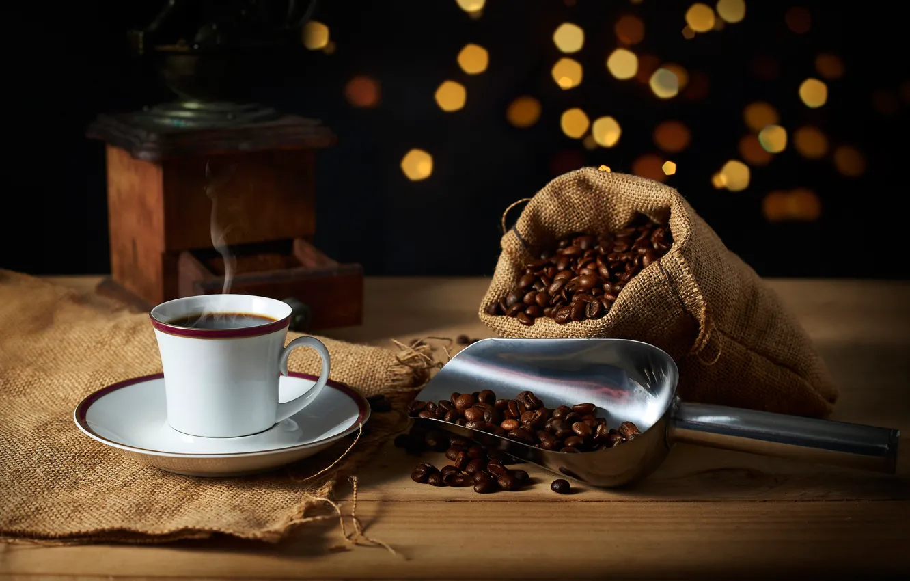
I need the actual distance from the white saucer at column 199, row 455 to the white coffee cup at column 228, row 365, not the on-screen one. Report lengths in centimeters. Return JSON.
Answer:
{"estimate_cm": 5}
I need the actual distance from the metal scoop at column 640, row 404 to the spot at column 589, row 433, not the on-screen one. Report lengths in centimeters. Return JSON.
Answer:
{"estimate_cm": 6}
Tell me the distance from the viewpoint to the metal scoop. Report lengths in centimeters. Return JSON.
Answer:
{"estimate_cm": 81}
